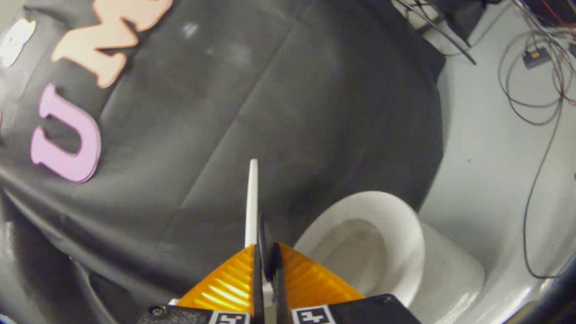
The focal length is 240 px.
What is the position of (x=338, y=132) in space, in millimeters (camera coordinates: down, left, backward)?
(-83, -129, -595)

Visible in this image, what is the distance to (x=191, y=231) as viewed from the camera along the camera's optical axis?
590 millimetres

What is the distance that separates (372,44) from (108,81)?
747 mm

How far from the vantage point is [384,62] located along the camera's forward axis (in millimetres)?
589

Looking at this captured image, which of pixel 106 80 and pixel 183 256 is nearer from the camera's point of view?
pixel 106 80

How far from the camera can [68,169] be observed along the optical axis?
49.0cm

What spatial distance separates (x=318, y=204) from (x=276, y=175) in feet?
0.506

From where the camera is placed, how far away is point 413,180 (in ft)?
2.037

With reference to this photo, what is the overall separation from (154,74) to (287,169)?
439 millimetres

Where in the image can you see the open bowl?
(372, 241)

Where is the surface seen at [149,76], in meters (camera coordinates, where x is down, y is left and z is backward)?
(-0.239, 0.344, -0.486)

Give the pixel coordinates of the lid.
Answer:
(252, 200)

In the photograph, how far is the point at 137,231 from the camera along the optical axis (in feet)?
1.846

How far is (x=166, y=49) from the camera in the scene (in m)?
0.475

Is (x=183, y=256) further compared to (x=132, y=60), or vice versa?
(x=183, y=256)

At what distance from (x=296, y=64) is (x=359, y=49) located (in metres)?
0.196

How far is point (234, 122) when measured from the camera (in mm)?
547

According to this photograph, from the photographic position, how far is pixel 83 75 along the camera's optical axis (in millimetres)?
440
